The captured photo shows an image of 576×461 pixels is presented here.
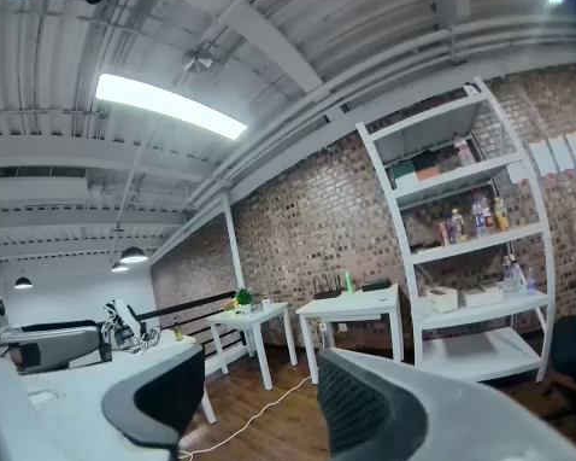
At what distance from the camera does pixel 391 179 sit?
1.685 m

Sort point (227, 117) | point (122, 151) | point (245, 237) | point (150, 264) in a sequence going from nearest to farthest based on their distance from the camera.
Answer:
point (227, 117), point (122, 151), point (245, 237), point (150, 264)

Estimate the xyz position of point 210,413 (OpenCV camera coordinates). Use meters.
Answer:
(-0.561, 1.401, 0.901)

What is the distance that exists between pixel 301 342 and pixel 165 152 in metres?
3.070

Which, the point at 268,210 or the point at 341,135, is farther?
the point at 268,210

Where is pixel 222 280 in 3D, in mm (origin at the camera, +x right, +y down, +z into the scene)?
(-1154, 873, 2986)

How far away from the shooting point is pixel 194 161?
7.899 ft

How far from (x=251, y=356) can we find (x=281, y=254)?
1.503 m

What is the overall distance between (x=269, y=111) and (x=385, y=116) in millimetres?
1299

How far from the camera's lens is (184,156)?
2.290 m

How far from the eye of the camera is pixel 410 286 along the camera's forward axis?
100.9 centimetres

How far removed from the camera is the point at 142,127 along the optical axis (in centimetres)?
157.7

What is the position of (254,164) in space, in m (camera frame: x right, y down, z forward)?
(-0.466, -0.974, 2.623)

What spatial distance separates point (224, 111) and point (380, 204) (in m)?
1.939

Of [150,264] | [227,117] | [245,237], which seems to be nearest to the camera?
[227,117]

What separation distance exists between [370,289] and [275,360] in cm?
146.8

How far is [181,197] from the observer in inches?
115.58

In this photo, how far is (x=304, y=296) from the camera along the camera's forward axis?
6.924 feet

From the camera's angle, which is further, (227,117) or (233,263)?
(233,263)

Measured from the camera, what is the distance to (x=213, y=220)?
3208 mm

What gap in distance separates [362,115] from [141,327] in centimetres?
294.6

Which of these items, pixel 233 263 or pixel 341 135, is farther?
pixel 233 263

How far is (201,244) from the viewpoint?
341.5 centimetres
